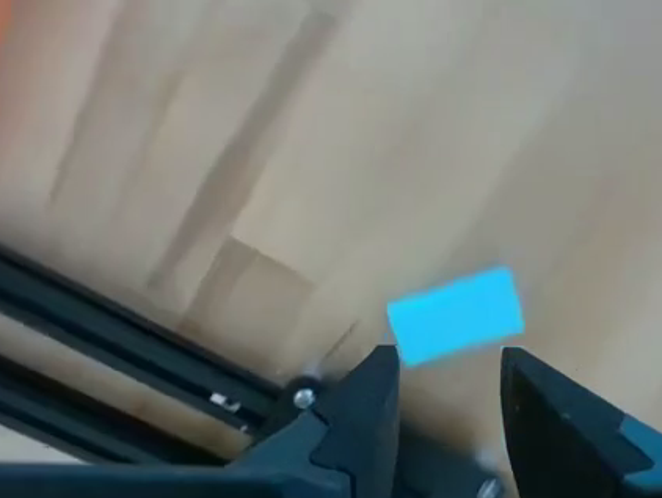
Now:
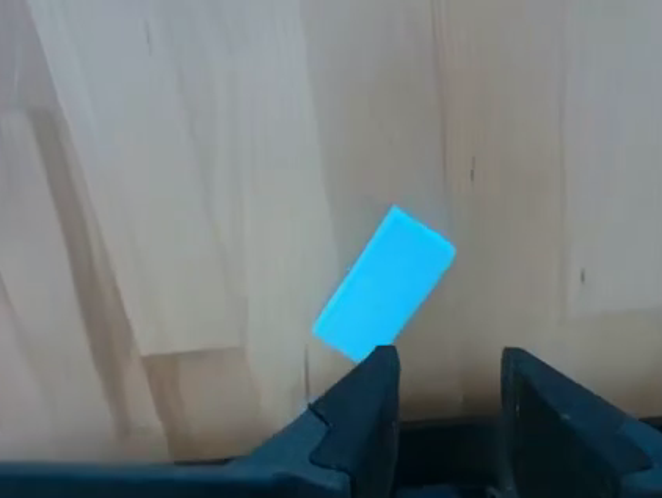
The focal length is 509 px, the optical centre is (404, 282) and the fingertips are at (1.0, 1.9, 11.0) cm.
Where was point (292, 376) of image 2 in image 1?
[328, 336]
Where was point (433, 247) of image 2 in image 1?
[508, 312]
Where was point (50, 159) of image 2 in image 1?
[299, 52]
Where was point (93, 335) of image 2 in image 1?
[203, 195]
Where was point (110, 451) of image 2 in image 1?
[131, 288]
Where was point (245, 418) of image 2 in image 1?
[266, 343]
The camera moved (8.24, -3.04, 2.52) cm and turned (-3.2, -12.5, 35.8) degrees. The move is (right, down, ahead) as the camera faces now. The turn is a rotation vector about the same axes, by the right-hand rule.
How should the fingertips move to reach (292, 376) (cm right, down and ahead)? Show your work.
Match in image 1: (328, 336)
Lens distortion: small
With the camera's turn undone = (328, 336) rotated by (3.2, 12.5, -35.8) degrees = (470, 309)
Parallax in x = 470 - 292 = 178 px
Pixels from centre = 470 - 404 = 66 px
Depth = (focal length × move right - pixels from centre × move ahead) / parallax = (509 × 8.24 - 66 × 2.52) / 178 = (4194.16 - 166.32) / 178 = 4027.84 / 178 = 22.6 cm
Right of the camera = (x - centre x) × depth / focal length = (292 - 404) × 22.6 / 509 = -5.0 cm
Down from the camera = (y - centre y) × depth / focal length = (376 - 282) × 22.6 / 509 = 4.2 cm
From the fingertips = (right, down, depth) - fingertips = (-5.0, 4.2, 22.6) - (1.0, 1.9, 11.0) = (-6.0, 2.3, 11.6) cm
Would closing now pinch that exact spot? no
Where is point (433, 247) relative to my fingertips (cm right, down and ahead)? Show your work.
Match in image 1: (508, 312)
Lens distortion: small
With the camera's turn undone = (508, 312) rotated by (3.2, 12.5, -35.8) degrees = (613, 180)
Parallax in x = 613 - 433 = 180 px
Pixels from centre = 613 - 404 = 209 px
Depth = (focal length × move right - pixels from centre × move ahead) / parallax = (509 × 8.24 - 209 × 2.52) / 180 = (4194.16 - 526.68) / 180 = 3667.48 / 180 = 20.4 cm
Right of the camera = (x - centre x) × depth / focal length = (433 - 404) × 20.4 / 509 = 1.2 cm
Down from the camera = (y - centre y) × depth / focal length = (247 - 282) × 20.4 / 509 = -1.4 cm
From the fingertips = (right, down, depth) - fingertips = (1.2, -1.4, 20.4) - (1.0, 1.9, 11.0) = (0.2, -3.3, 9.4) cm
Would closing now pinch that exact spot? no
